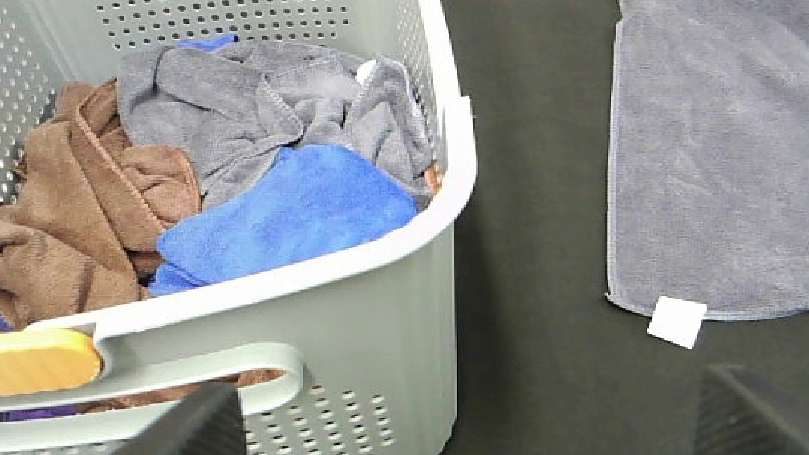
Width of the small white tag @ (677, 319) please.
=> 2.6 cm
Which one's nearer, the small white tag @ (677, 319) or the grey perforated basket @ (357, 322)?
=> The grey perforated basket
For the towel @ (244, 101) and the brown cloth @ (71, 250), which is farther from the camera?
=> The towel
